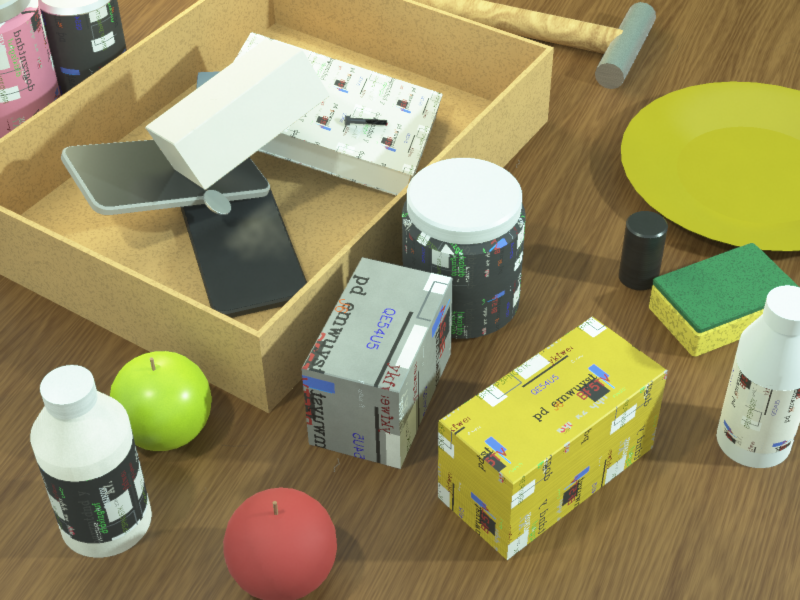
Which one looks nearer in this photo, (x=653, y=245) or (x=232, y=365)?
(x=232, y=365)

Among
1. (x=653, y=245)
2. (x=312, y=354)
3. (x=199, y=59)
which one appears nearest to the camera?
(x=312, y=354)

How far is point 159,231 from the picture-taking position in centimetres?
101.2

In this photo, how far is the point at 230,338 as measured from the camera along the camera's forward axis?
84.7 cm

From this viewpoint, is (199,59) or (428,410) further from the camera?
(199,59)

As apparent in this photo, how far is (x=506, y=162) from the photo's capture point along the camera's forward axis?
3.516ft

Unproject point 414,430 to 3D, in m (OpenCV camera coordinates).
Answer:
(0.010, 0.088, 0.856)

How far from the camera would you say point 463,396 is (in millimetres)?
887

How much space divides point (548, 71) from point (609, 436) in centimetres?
39.5

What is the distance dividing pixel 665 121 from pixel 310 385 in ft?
1.474

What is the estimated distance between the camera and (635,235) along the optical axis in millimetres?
926

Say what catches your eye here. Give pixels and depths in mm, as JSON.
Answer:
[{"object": "bolt", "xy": [363, 121], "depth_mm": 1040}, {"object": "box", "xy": [378, 362], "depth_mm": 806}]

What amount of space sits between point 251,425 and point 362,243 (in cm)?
14.9

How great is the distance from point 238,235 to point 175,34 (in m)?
0.224

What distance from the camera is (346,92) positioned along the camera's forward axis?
107.2 cm

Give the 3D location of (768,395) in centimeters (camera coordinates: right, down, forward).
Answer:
(22.9, 5.9, 79.1)

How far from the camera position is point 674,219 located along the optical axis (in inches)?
39.06

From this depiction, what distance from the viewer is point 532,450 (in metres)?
0.753
